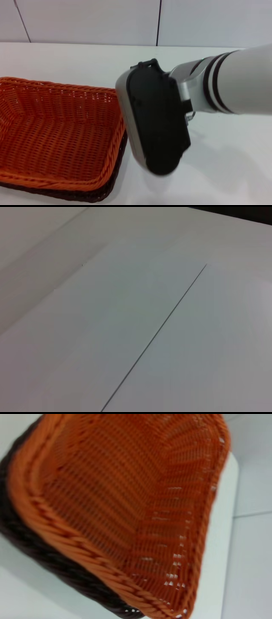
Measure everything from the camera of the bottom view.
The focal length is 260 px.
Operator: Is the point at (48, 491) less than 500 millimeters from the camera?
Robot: yes
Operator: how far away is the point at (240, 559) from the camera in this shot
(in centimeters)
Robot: 60.4 centimeters
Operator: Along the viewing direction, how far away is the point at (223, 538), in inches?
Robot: 24.4 inches
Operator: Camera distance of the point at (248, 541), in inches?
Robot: 24.1 inches
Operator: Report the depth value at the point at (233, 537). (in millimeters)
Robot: 646 millimeters
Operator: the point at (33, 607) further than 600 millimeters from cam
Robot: no
